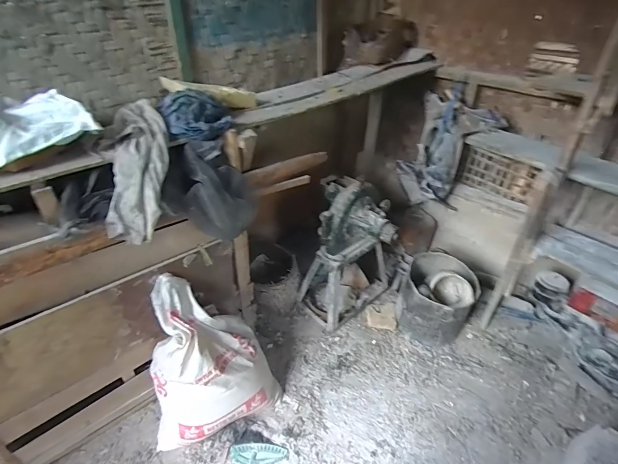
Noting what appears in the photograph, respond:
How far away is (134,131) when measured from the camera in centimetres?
102.3

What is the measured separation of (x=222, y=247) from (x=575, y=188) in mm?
1619

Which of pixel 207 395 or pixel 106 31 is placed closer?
pixel 106 31

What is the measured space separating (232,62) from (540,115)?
1.430m

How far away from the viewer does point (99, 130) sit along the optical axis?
0.992 meters

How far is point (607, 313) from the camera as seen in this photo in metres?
1.521

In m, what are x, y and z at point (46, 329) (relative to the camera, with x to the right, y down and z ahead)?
(-0.769, 0.286, 0.982)

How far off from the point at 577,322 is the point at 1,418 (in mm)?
2185

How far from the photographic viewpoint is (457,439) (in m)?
1.436

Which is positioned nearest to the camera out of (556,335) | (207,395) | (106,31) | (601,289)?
(106,31)

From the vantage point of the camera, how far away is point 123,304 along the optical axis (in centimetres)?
114.1

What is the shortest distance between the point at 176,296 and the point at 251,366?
16.57 inches

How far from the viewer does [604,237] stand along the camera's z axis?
5.712 feet

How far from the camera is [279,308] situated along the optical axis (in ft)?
6.073

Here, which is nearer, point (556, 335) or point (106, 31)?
point (106, 31)

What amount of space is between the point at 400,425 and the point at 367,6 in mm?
2044

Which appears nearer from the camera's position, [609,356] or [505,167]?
[609,356]

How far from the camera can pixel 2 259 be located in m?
0.809

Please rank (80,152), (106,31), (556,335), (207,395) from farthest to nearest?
(556,335)
(207,395)
(106,31)
(80,152)

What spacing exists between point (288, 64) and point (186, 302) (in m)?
1.197

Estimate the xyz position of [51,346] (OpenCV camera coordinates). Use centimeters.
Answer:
(-77.5, 34.5, 100.9)

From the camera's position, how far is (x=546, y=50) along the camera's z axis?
159.0 centimetres

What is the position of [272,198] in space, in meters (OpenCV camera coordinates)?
(-0.213, -0.191, 1.985)
